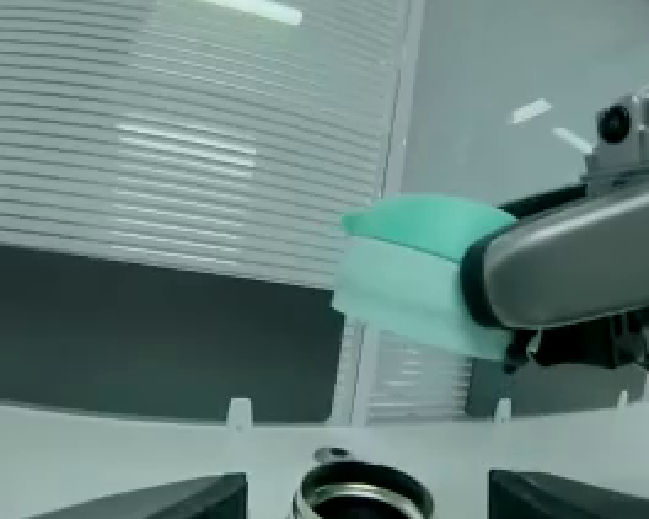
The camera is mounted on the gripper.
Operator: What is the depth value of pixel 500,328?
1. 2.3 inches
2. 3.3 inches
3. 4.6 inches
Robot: 2
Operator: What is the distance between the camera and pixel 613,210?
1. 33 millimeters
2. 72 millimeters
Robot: 2
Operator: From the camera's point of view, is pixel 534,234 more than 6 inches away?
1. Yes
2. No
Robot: 2
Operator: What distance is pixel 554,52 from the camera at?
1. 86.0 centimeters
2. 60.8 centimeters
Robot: 1
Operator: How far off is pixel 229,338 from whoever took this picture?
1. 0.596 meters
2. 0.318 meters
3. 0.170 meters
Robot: 1
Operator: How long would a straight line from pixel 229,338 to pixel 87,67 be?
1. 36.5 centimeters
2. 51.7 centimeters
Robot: 2
